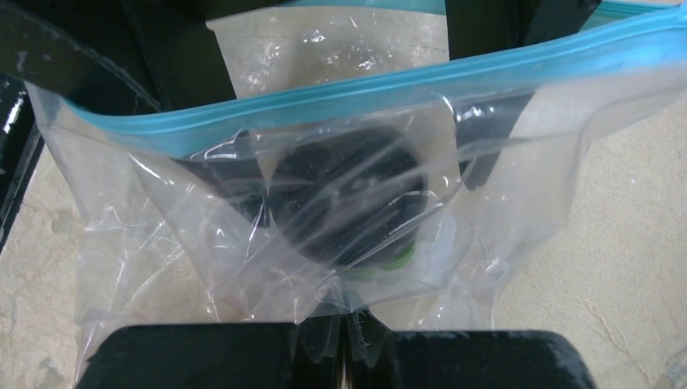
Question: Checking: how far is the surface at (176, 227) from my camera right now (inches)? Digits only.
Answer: 7.1

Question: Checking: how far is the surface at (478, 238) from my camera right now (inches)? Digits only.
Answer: 7.4

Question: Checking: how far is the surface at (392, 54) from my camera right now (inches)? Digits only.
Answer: 7.2

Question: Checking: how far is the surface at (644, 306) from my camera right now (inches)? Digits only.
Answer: 7.2

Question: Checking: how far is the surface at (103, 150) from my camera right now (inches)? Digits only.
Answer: 7.2

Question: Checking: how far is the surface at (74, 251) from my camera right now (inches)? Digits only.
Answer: 7.2

